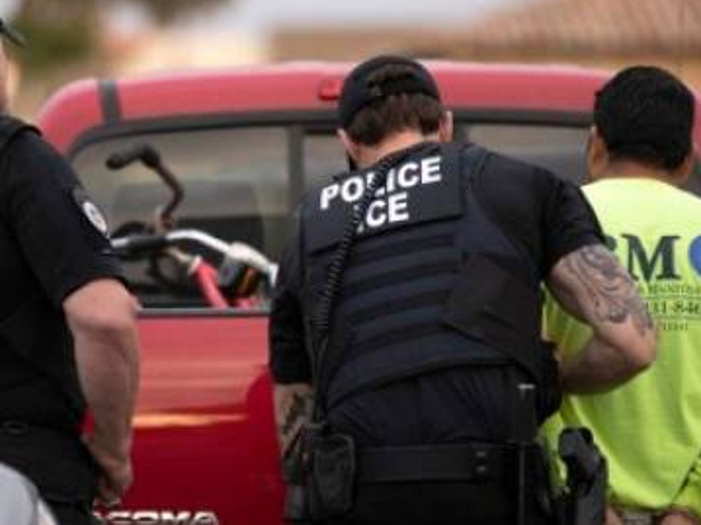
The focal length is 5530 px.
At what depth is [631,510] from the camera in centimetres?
1075

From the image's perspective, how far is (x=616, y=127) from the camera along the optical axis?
10929 mm

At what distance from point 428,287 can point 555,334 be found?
0.80 meters

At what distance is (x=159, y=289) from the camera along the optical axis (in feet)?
45.4

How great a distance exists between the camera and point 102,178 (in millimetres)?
13914

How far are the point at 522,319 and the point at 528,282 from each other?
7 centimetres

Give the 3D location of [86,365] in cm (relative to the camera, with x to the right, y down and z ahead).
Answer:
(-47, 18, 988)

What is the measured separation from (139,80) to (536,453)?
434 centimetres

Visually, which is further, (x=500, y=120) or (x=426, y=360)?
(x=500, y=120)

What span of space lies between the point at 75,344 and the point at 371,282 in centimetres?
56

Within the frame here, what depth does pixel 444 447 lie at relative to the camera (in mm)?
9809

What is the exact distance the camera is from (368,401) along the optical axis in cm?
1002

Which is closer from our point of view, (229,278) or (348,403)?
(348,403)

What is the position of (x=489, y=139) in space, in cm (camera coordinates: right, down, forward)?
(34, -30, 1364)

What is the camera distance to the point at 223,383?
1145cm

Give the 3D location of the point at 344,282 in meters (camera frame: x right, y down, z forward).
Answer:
(-0.01, 0.04, 10.19)

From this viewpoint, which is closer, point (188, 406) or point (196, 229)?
point (188, 406)

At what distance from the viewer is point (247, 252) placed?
514 inches

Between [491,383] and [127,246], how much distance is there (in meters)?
3.35

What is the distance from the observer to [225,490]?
1145 cm

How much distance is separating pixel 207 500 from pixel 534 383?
59.4 inches
